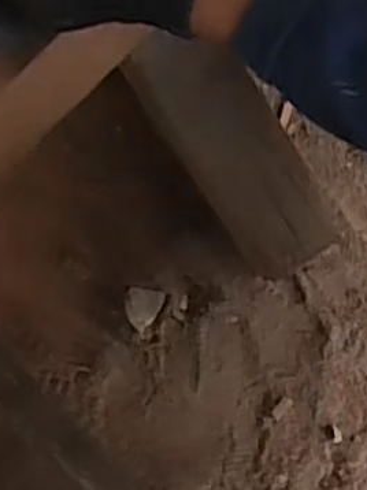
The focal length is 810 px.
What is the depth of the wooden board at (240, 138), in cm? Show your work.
Endpoints: (155, 30), (310, 258)
Actual size ~ 14.9 cm
Size in the image = sqrt((310 - 155)**2 + (258 - 30)**2) = 276 px
Distance from the camera = focal length * actual size / size in the image = 810 * 14.9 / 276 = 43.7 cm
